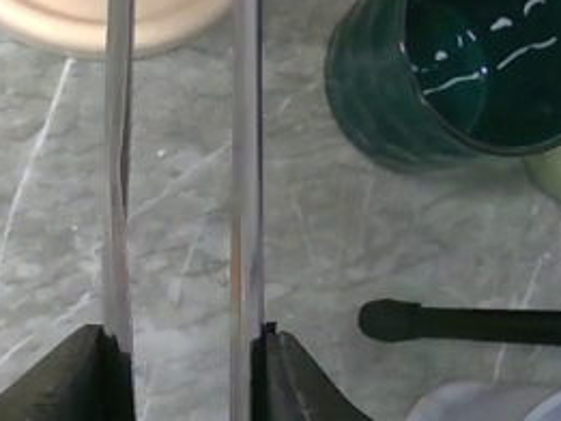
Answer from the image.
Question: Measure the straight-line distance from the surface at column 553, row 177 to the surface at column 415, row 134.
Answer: Just about 10.1 cm.

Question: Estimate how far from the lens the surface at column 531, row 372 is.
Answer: Somewhere near 40.4 cm.

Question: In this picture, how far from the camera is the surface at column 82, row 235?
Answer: 34.3 cm or so.

